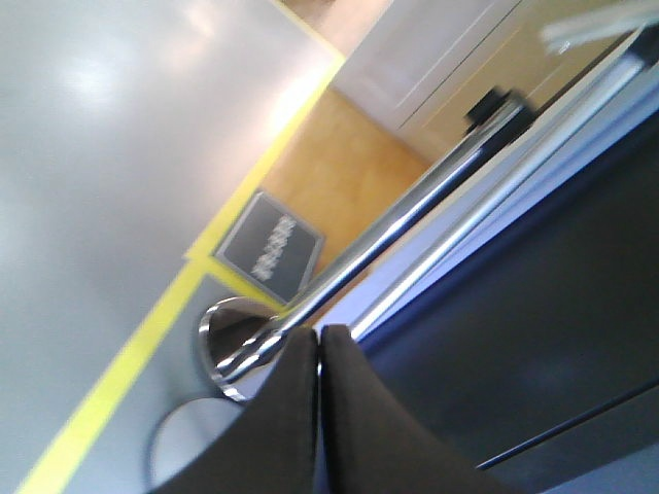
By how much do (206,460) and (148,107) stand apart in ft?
5.721

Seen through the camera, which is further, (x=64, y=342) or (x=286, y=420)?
(x=64, y=342)

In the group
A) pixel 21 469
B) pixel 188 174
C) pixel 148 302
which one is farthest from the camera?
pixel 188 174

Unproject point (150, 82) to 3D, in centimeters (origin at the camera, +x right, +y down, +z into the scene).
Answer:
(-57.5, -48.9, 177.3)

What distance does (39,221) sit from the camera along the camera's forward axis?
1170mm

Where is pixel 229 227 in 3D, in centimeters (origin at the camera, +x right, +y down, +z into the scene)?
(-27.3, 1.4, 158.4)

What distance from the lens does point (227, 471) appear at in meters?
0.061

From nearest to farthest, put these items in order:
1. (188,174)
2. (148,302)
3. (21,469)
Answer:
(21,469)
(148,302)
(188,174)

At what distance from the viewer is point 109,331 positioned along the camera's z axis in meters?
1.119

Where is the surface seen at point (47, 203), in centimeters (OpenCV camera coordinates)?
(-63.7, -4.8, 121.4)

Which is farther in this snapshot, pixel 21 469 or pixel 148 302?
pixel 148 302

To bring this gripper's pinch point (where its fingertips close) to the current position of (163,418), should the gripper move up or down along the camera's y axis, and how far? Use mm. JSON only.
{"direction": "down", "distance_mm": 378}

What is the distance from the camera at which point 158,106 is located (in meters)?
1.711

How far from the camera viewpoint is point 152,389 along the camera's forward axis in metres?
1.094

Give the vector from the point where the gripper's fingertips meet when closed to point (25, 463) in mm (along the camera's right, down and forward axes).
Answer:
(-514, 396, 780)

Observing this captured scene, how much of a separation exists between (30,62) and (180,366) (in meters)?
1.013

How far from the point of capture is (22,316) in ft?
3.344

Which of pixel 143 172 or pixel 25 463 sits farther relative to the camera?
pixel 143 172

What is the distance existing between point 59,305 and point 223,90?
1.229 m

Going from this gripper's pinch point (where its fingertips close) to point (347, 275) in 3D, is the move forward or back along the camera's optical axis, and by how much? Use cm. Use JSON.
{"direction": "forward", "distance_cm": 70.3}

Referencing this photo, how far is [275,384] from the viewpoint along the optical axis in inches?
3.38

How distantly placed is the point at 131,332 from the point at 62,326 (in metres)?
0.145

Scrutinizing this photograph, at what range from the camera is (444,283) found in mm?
687

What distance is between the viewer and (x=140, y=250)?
1.304 meters

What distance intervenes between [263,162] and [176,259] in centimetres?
69.4

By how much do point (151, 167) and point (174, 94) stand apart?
1.351 feet

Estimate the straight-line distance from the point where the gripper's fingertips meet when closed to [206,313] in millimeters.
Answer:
1205
